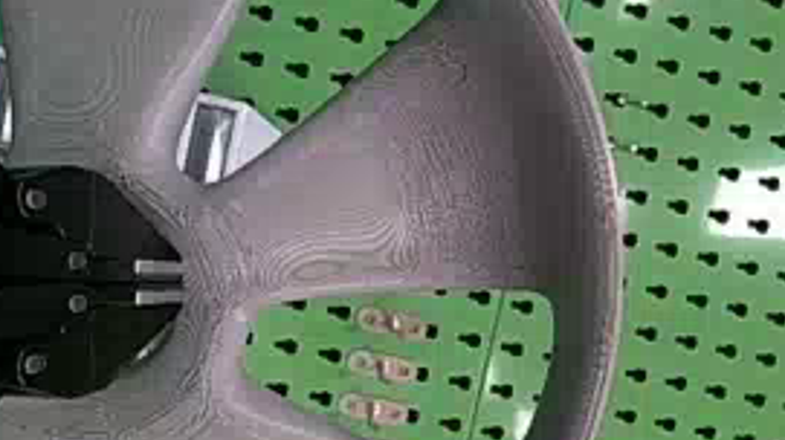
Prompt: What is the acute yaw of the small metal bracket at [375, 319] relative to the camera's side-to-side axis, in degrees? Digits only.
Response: 13

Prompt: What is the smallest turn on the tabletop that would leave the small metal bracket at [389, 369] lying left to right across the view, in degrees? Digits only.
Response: 15

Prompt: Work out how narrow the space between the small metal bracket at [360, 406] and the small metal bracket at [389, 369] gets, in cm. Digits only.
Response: 1.9

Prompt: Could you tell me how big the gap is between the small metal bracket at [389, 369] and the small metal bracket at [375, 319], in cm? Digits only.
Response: 2.1

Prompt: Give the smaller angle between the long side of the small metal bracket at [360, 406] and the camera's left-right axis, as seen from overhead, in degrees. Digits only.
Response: 17

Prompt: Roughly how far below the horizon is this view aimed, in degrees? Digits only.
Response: 89

